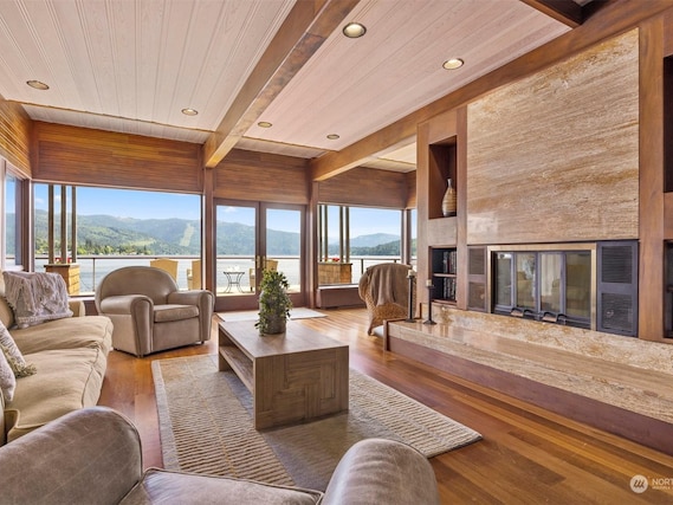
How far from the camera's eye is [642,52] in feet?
8.05

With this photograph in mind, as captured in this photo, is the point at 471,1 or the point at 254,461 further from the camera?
the point at 471,1

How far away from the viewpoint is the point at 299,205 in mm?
7209

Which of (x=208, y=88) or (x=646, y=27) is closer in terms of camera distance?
(x=646, y=27)

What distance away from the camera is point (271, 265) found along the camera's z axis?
7041 millimetres

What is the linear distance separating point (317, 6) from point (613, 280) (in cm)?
277

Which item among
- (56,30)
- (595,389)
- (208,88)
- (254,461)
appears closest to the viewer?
(254,461)

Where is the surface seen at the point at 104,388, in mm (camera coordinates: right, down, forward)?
(-1830, 1074, 2895)

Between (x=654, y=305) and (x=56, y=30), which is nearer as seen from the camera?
(x=654, y=305)

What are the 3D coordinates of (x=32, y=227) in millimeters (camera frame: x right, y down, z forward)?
(-4251, -346, 5139)

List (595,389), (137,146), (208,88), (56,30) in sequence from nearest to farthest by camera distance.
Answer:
(595,389), (56,30), (208,88), (137,146)

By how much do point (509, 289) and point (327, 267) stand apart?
4.35 metres

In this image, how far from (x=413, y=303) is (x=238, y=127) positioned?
2.89m

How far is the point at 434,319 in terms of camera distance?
4.19 m

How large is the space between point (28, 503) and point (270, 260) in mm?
6267

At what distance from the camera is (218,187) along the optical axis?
6.40 m

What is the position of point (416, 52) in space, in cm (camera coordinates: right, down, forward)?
(70, -174, 317)

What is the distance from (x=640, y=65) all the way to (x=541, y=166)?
0.89m

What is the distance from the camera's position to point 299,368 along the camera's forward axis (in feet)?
7.57

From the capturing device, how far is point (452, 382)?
303cm

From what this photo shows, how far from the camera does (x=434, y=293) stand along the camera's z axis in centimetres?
433

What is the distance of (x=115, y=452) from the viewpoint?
1027 millimetres

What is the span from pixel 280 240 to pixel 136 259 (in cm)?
294
